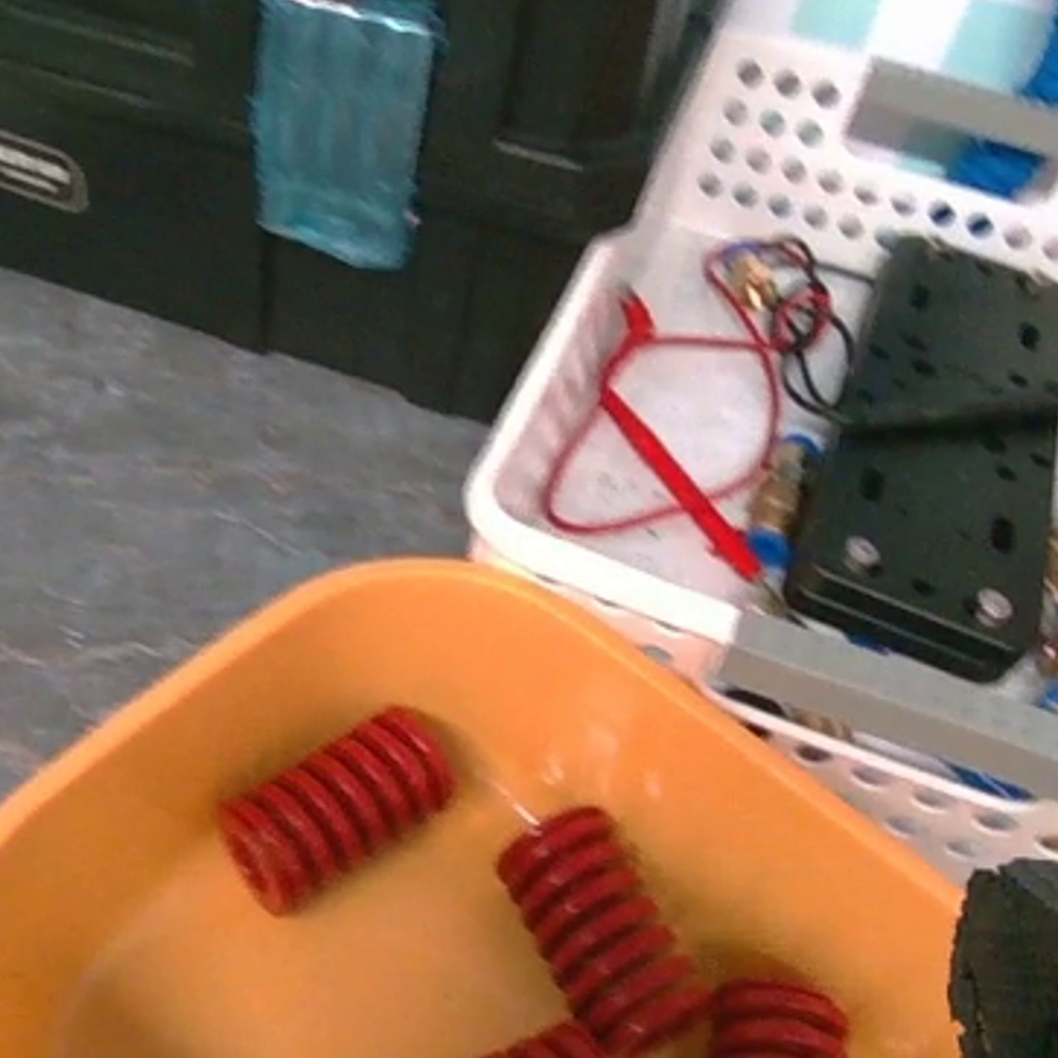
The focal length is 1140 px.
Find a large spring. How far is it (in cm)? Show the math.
Position in the image: (625, 974)
Opposite edges: (540, 823), (662, 1042)
Span in pixels = sqrt((662 - 540)^2 + (1042 - 823)^2) = 251 px
True span: about 5.2 cm
Depth = focal length * true span / span in pixels = 1140 * 5.2 / 251 = 23.6 cm
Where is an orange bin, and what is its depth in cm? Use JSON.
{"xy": [144, 1053], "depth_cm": 24.4}
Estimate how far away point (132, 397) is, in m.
0.383
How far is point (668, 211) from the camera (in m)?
0.466
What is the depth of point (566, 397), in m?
0.328
